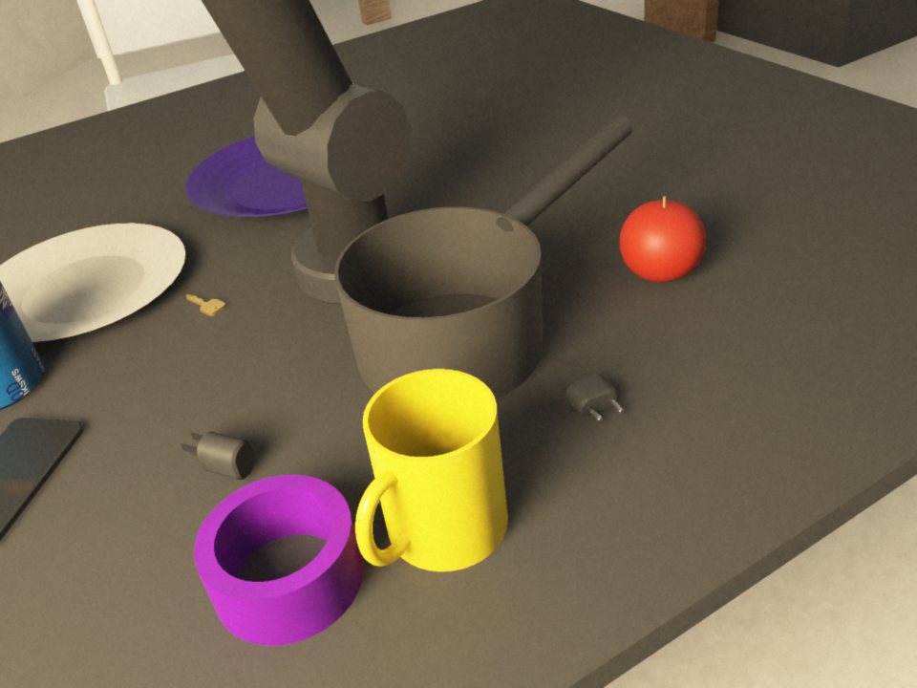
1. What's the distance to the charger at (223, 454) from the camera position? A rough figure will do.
64 cm
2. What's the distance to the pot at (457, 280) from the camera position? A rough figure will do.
81 cm
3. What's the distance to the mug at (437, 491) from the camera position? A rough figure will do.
53 cm
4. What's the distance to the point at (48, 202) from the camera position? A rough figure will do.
108 cm
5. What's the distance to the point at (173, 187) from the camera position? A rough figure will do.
108 cm
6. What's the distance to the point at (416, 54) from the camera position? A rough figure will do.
137 cm
